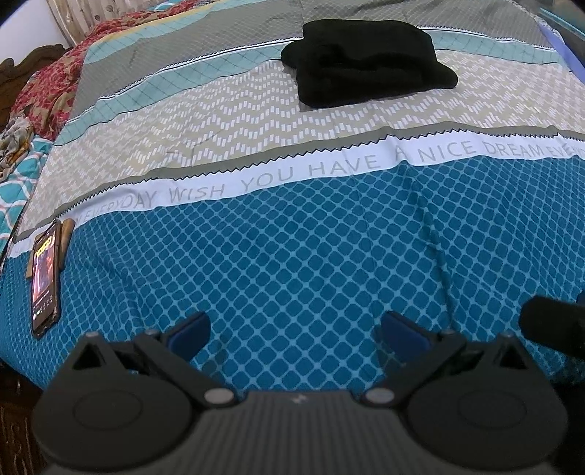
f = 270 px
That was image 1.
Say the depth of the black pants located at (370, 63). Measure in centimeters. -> Approximately 25.6 cm.
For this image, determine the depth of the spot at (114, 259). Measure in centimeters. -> Approximately 22.8 cm.
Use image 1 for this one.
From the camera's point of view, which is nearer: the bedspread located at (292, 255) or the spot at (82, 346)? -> The spot at (82, 346).
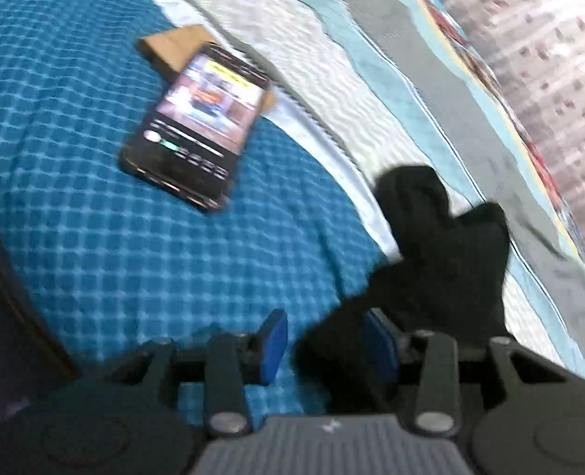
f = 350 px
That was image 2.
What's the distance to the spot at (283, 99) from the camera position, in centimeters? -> Approximately 30.3 cm.
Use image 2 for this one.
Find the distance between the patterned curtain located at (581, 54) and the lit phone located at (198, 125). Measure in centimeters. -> Approximately 143.3 cm.
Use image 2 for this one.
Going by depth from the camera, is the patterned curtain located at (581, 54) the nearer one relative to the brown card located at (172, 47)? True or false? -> False.
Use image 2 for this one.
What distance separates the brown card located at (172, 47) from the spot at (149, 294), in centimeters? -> Approximately 19.8 cm.
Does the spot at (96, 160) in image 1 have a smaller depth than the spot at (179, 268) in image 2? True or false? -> False.
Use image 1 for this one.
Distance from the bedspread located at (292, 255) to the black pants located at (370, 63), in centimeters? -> Approximately 24.4 cm.
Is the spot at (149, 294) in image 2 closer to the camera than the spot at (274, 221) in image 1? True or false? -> True.
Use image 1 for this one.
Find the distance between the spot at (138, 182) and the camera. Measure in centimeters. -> Approximately 27.6 cm.
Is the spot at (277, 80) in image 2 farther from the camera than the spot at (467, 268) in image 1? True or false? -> True.
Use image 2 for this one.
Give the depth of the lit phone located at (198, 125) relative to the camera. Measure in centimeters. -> Approximately 22.2 cm.
